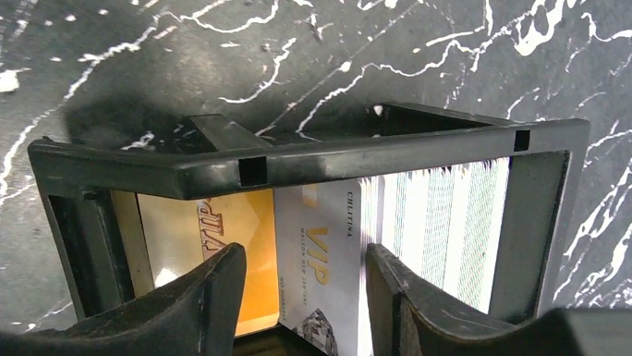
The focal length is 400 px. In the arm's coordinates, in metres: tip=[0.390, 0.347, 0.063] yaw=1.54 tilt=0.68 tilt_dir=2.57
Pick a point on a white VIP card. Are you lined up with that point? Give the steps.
White VIP card: pixel (323, 256)
Going straight down, the gripper lands at: (281, 228)
Gap right in the image ≈ 0.011 m
Gap up in the image ≈ -0.008 m
Image right, in the arm's axes = (cos(yaw), sin(yaw)) = (cos(1.54), sin(1.54)) = (0.031, 1.000)
Image up, in the arm's axes = (-sin(yaw), cos(yaw)) = (-1.000, 0.031)
Move = gap right · image right + gap up · image up = 0.011 · (0.031, 1.000) + (-0.008) · (-1.000, 0.031) = (0.008, 0.011) m
New position = tip + move = (0.390, 0.347) + (0.008, 0.011) = (0.398, 0.358) m
Length of the move = √(0.008² + 0.011²) = 0.014 m
Lined up (within 0.02 m)? 0.014 < 0.02, so yes
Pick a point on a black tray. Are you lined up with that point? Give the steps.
Black tray: pixel (301, 158)
Going straight down, the gripper lands at: (281, 228)
Gap right in the image ≈ -0.010 m, after correcting for the viewing angle (in raw pixels, the point is right of the landing spot)
Gap up in the image ≈ 0.040 m
Image right, in the arm's axes = (cos(yaw), sin(yaw)) = (cos(1.54), sin(1.54)) = (0.031, 1.000)
Image up, in the arm's axes = (-sin(yaw), cos(yaw)) = (-1.000, 0.031)
Move = gap right · image right + gap up · image up = -0.010 · (0.031, 1.000) + 0.040 · (-1.000, 0.031) = (-0.040, -0.009) m
New position = tip + move = (0.390, 0.347) + (-0.040, -0.009) = (0.350, 0.338) m
Length of the move = √((-0.040)² + (-0.009)²) = 0.041 m
Lined up (within 0.02 m)? 0.041 ≥ 0.02, so no
